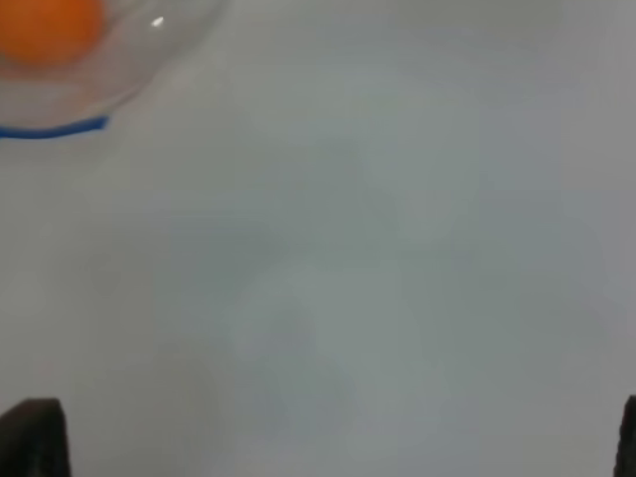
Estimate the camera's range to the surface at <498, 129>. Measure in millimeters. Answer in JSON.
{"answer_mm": 408}
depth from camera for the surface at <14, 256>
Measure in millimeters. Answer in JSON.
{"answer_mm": 428}
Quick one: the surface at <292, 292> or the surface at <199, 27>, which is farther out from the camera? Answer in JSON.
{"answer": "surface at <199, 27>"}
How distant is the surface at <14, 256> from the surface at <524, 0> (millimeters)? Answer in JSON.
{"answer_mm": 317}
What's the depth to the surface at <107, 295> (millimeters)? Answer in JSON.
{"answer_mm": 411}
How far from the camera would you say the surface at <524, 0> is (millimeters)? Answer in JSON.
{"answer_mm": 435}
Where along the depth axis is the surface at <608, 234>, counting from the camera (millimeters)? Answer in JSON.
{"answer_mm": 380}
